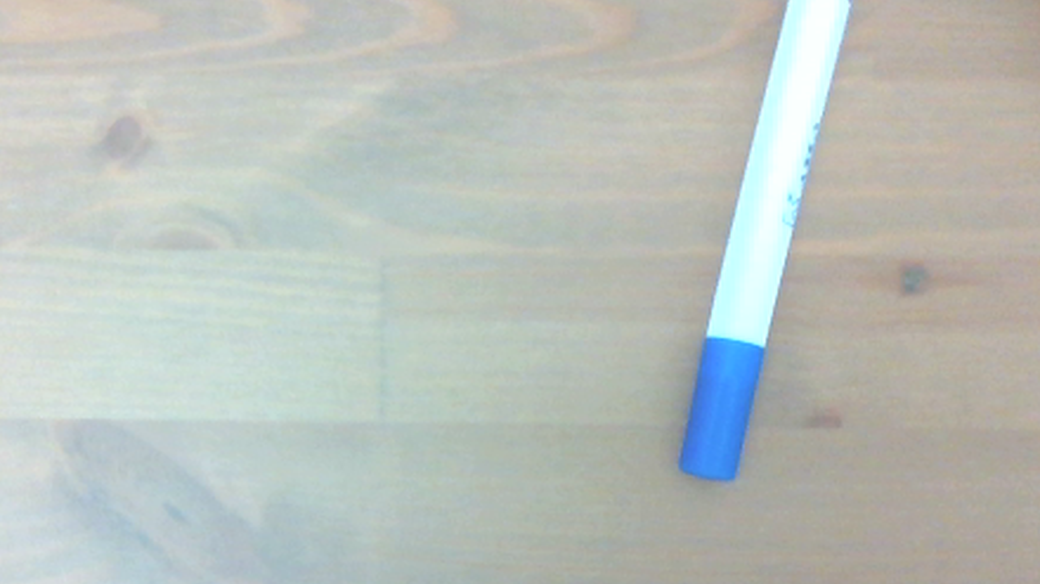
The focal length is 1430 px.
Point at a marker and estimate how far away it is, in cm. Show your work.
Position in the image: (762, 228)
Endpoints: (734, 218), (792, 232)
Size in pixels = √((792 − 734)² + (232 − 218)²) = 60 px
Physical size ≈ 1.5 cm
Distance = focal length × physical size ÷ size in pixels = 1430 × 1.5 ÷ 60 = 35.8 cm
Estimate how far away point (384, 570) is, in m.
0.367
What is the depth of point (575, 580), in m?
0.367
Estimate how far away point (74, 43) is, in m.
0.377
